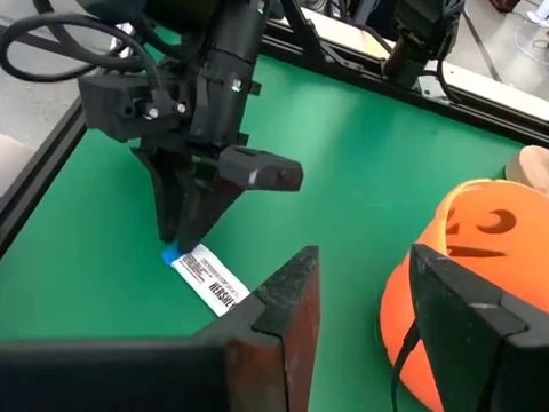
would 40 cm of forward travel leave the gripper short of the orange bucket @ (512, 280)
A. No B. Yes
A. No
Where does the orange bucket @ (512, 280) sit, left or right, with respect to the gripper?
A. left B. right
B. right
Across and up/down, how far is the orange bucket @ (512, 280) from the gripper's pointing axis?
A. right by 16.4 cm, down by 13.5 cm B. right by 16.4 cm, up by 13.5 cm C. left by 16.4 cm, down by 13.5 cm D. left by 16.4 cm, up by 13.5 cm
A. right by 16.4 cm, down by 13.5 cm
